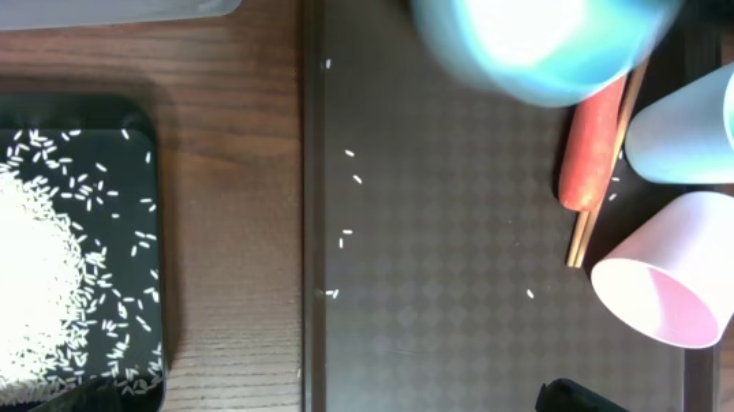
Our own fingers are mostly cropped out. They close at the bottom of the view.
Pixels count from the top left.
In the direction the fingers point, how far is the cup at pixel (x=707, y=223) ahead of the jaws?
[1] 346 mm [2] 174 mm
2

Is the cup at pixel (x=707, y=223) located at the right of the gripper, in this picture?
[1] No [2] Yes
2

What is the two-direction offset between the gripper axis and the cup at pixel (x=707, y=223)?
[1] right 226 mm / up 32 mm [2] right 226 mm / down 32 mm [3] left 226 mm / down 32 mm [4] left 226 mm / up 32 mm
2

